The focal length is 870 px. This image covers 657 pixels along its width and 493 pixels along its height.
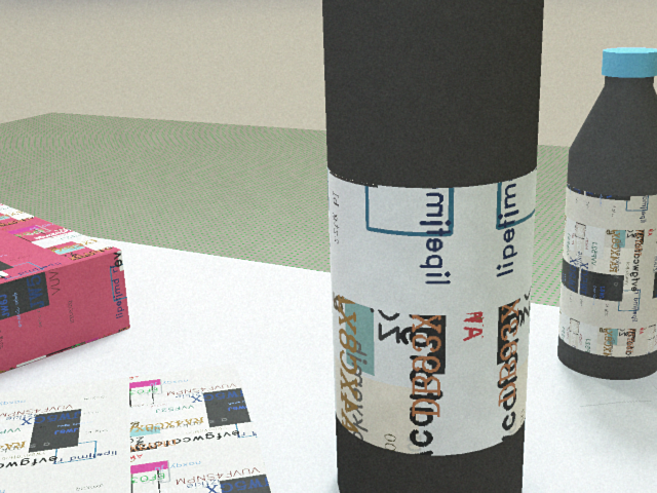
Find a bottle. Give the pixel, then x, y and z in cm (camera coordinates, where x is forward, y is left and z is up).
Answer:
(613, 227), at (48.0, -15.8, 1.1)

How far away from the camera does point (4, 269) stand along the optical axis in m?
0.550

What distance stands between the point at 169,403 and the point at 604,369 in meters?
0.252

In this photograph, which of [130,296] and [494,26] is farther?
[130,296]

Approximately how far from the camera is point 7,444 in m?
0.396

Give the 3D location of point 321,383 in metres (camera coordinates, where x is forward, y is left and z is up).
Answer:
(0.514, 0.004, -0.081)

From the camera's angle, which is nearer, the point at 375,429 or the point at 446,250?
the point at 446,250

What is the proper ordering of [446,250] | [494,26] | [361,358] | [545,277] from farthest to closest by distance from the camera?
1. [545,277]
2. [361,358]
3. [446,250]
4. [494,26]

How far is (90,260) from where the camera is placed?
0.568 metres

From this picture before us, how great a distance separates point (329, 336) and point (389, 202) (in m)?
0.258

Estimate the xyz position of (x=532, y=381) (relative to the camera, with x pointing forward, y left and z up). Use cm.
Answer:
(50.8, -12.0, -7.9)

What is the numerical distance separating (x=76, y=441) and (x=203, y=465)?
0.066m

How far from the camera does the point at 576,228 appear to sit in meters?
0.496

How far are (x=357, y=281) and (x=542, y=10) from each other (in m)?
0.128

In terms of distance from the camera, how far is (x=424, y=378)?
35.2 cm

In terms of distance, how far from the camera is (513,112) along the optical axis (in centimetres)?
32.7

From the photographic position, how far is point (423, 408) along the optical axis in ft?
1.167

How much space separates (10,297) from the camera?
0.534 metres
